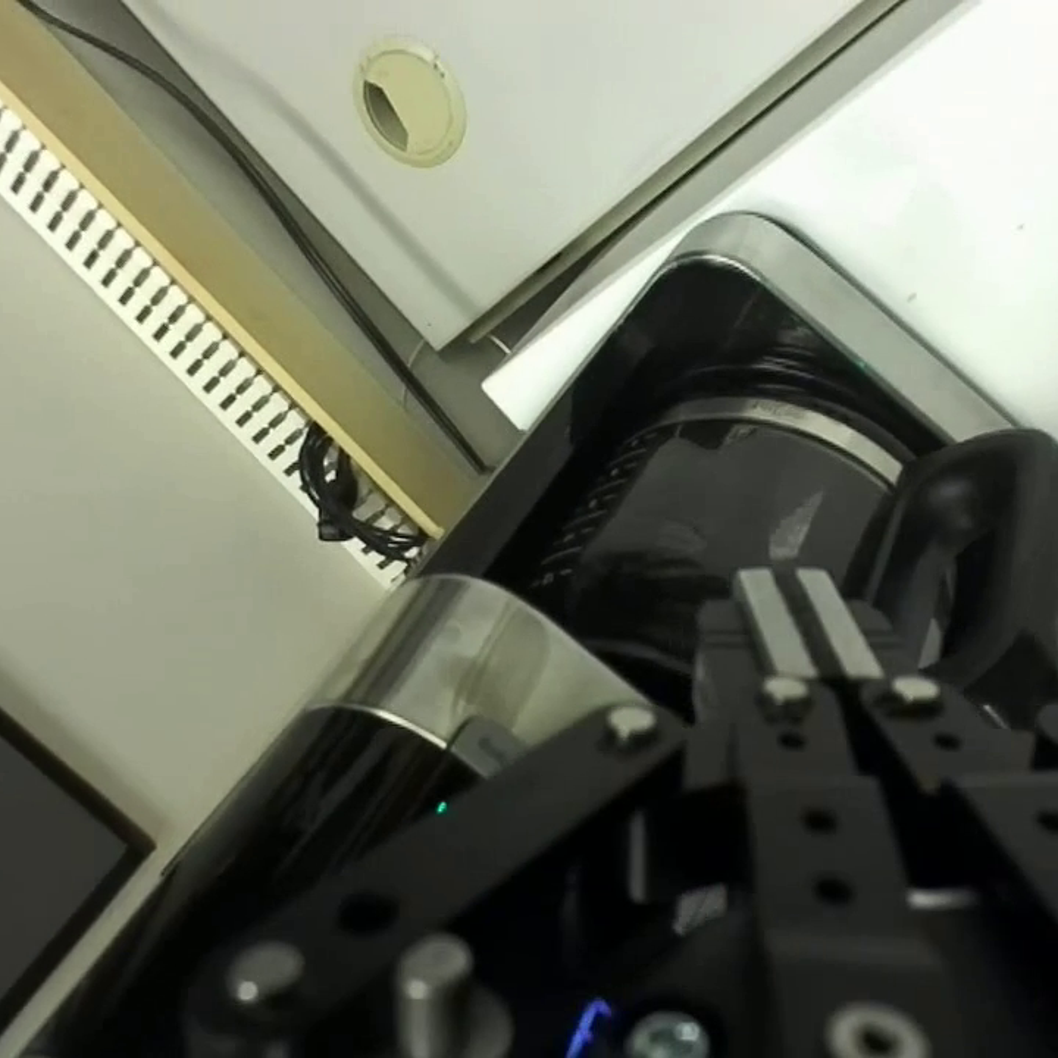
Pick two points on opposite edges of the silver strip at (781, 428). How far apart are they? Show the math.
Actual size: about 7.7 cm
Edge pixels: (685, 403), (897, 458)
Size in pixels = sqrt((897 - 685)^2 + (458 - 403)^2) = 219 px
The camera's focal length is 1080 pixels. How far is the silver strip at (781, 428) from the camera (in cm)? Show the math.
Depth = focal length * actual size / size in pixels = 1080 * 7.7 / 219 = 38.0 cm
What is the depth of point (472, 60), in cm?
61.0
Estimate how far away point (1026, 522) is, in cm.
30.9
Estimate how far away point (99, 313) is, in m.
0.602
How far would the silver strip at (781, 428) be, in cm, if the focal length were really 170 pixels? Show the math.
Depth = focal length * actual size / size in pixels = 170 * 7.7 / 219 = 6.0 cm
